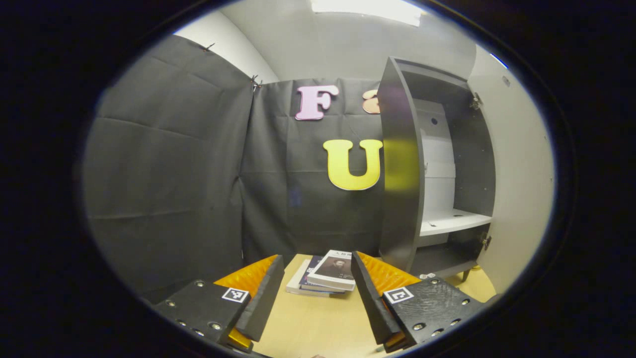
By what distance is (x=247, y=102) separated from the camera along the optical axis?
517 mm

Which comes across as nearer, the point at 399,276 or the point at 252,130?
the point at 399,276

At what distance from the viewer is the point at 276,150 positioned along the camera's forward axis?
19.81 inches

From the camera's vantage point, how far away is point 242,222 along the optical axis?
47.3cm

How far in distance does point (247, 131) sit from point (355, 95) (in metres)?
0.438

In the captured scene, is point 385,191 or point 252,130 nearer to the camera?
point 385,191

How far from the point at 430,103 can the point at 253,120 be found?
605 millimetres

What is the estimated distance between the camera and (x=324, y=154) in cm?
48.8

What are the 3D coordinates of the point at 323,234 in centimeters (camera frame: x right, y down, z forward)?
(1.8, 18.6, 46.3)

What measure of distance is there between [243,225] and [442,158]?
2.115ft

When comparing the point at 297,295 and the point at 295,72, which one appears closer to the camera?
the point at 297,295

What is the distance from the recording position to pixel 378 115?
497 millimetres

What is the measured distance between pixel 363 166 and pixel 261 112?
1.441 ft

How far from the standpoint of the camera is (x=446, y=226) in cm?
18.3

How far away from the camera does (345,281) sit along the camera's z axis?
0.783ft

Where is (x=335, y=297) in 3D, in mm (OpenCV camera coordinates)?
(39, 282, 252)

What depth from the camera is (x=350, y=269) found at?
0.924ft

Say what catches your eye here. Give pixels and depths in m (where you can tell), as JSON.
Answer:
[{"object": "light wooden table", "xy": [318, 323]}, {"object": "white back panel", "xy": [449, 164], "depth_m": 0.313}, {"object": "top cover", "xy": [325, 273], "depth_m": 0.271}, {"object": "white shelf", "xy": [454, 222]}]
